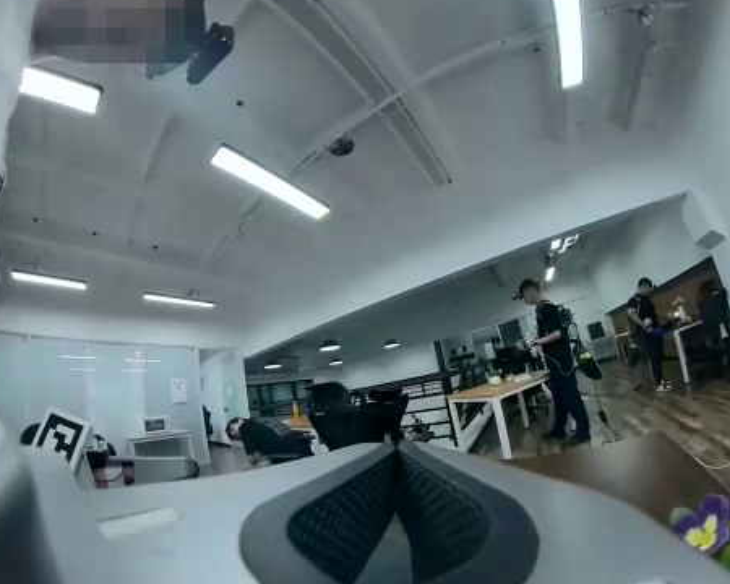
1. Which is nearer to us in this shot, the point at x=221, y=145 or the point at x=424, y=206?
The point at x=221, y=145.
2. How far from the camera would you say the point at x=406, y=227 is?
10.6ft.
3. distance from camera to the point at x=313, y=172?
9.1ft.
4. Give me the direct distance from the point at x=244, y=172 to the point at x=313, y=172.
3.6ft.
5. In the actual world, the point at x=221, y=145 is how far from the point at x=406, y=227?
7.7ft.
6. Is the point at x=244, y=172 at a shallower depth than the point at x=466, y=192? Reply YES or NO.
YES.
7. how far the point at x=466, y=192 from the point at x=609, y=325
12.1ft.
